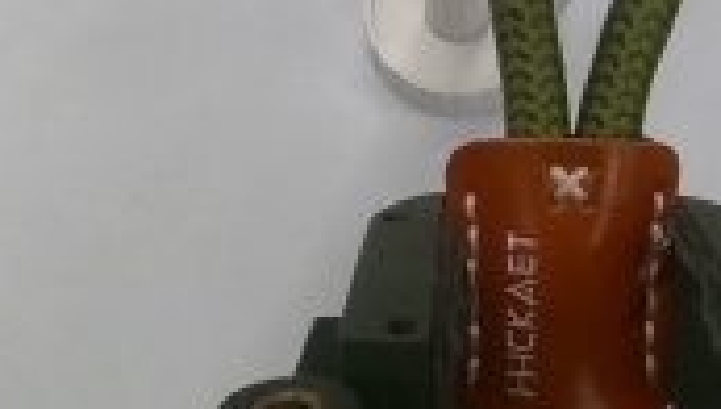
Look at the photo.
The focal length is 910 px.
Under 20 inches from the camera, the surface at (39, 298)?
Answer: Yes
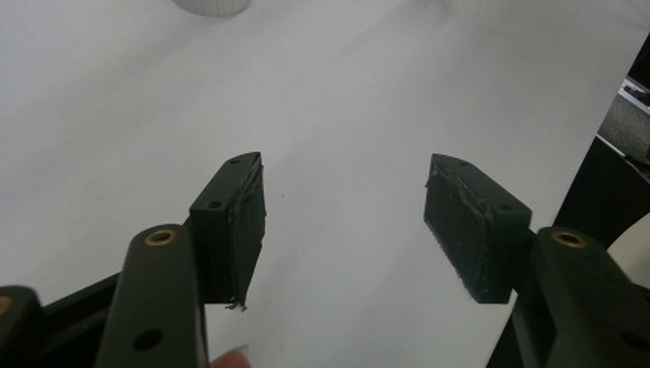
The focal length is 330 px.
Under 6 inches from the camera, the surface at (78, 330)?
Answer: Yes
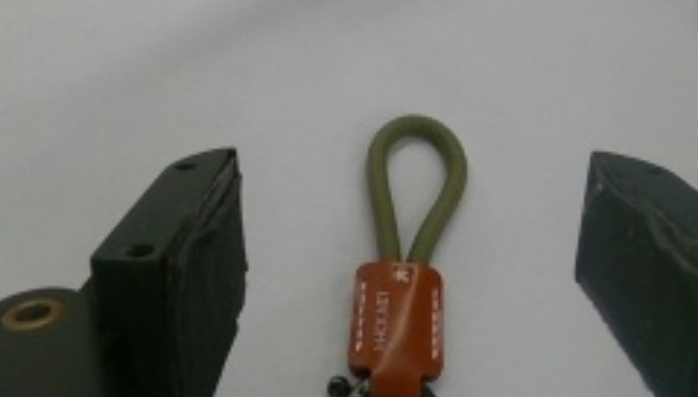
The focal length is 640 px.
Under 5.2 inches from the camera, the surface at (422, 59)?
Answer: No
